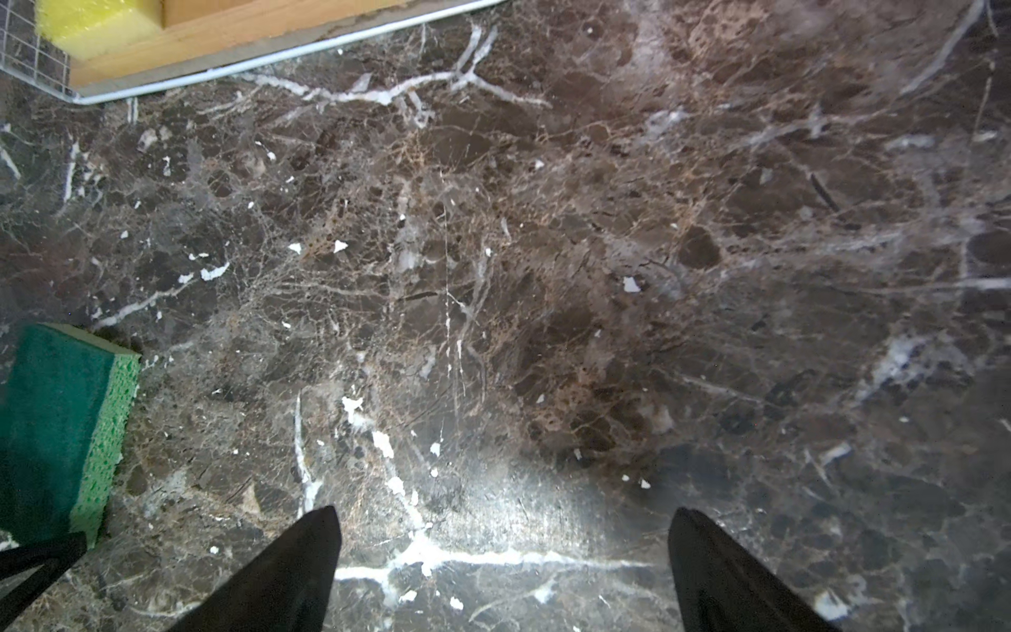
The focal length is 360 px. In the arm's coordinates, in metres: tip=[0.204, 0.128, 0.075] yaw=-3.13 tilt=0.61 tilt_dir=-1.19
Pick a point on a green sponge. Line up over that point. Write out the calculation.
Green sponge: at (92, 404)
Where the gripper would land: (539, 459)
Error right in the picture ≈ -0.256 m
Error up in the picture ≈ 0.017 m
Picture right, in the arm's axes = (cos(yaw), sin(yaw)) = (cos(-3.13), sin(-3.13)) = (-1.000, -0.012)
Picture up, in the arm's axes = (-sin(yaw), cos(yaw)) = (0.012, -1.000)
Move = error right × picture right + error up × picture up = -0.256 × (-1.000, -0.012) + 0.017 × (0.012, -1.000) = (0.256, -0.014) m
Target = tip + move = (0.204, 0.128) + (0.256, -0.014) = (0.460, 0.114) m
Length of the move = √(0.256² + (-0.014)²) = 0.256 m
Already lined up (within 0.02 m)? 0.256 ≥ 0.02, so no
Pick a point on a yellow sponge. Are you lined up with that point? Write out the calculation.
Yellow sponge: at (89, 27)
Where the gripper would land: (539, 459)
Error right in the picture ≈ -0.256 m
Error up in the picture ≈ 0.220 m
Picture right, in the arm's axes = (cos(yaw), sin(yaw)) = (cos(-3.13), sin(-3.13)) = (-1.000, -0.012)
Picture up, in the arm's axes = (-sin(yaw), cos(yaw)) = (0.012, -1.000)
Move = error right × picture right + error up × picture up = -0.256 × (-1.000, -0.012) + 0.220 × (0.012, -1.000) = (0.259, -0.217) m
Target = tip + move = (0.204, 0.128) + (0.259, -0.217) = (0.463, -0.089) m
Length of the move = √(0.259² + (-0.217)²) = 0.338 m
Lined up (within 0.02 m)? 0.338 ≥ 0.02, so no
